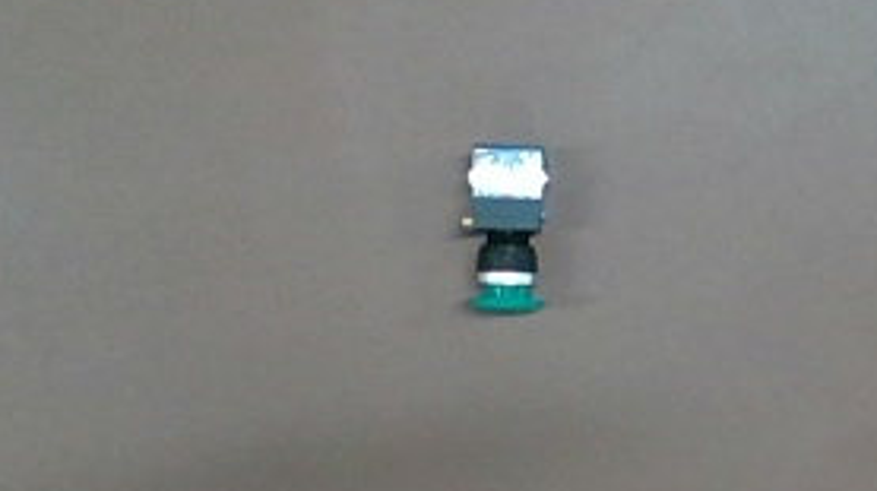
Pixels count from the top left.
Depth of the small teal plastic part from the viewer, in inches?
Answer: 23.1 inches
